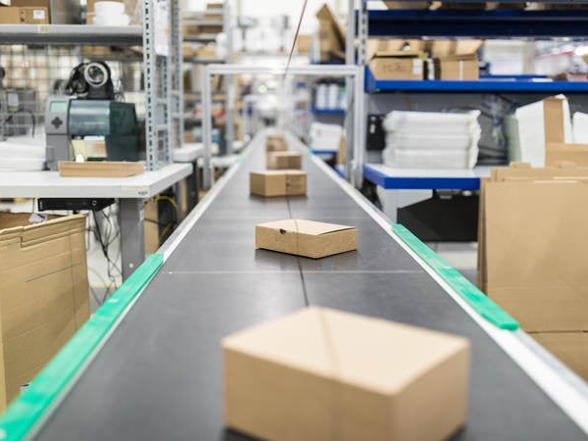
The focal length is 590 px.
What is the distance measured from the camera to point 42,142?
2.82 meters

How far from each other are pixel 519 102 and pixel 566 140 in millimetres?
664

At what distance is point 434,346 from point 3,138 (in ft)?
9.58

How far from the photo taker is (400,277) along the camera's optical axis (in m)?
1.26

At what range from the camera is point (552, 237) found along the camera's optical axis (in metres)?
1.95

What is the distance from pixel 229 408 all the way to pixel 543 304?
60.3 inches

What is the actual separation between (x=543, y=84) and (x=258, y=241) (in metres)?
2.00

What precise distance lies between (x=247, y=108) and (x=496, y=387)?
12.3 m

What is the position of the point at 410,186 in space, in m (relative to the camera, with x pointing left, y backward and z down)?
(-0.50, -2.53, -0.15)

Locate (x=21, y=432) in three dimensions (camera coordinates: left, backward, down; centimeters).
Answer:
(29, -62, 22)

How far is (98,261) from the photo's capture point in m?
4.35

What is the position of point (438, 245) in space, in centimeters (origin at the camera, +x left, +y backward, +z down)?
(-122, -495, 21)

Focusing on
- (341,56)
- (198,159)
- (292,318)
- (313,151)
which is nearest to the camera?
(292,318)

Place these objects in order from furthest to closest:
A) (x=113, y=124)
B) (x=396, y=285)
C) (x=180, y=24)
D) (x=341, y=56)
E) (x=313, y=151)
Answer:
(x=313, y=151) → (x=341, y=56) → (x=180, y=24) → (x=113, y=124) → (x=396, y=285)

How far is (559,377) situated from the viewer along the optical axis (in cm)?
77

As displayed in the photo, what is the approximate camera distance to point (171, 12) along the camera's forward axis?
3004 millimetres

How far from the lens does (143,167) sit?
2305 mm

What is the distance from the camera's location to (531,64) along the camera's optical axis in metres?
6.73

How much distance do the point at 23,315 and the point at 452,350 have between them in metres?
1.30

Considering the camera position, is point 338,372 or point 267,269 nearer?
point 338,372

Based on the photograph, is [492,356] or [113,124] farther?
[113,124]

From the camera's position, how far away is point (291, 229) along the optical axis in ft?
4.75
